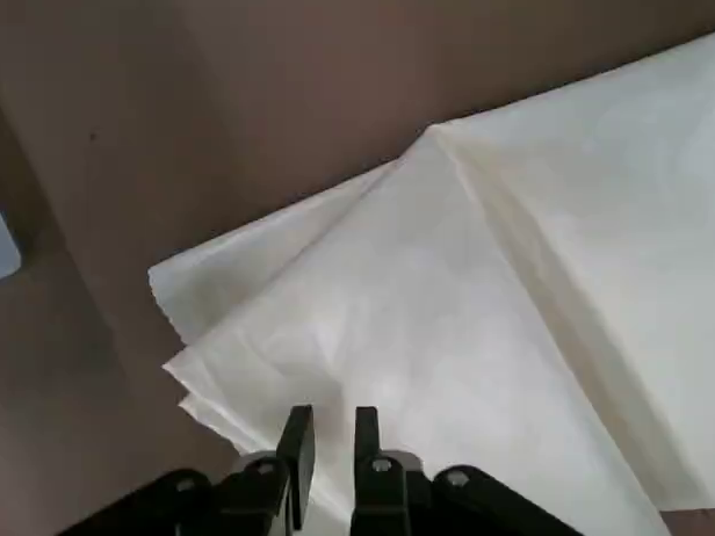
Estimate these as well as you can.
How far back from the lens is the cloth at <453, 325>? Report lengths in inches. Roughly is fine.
10 inches
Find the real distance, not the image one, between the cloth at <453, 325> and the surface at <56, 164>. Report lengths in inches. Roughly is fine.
11 inches
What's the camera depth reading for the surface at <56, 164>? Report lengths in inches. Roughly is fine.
12 inches
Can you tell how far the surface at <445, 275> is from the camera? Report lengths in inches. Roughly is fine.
10 inches
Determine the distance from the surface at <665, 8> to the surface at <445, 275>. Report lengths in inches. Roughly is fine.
7 inches
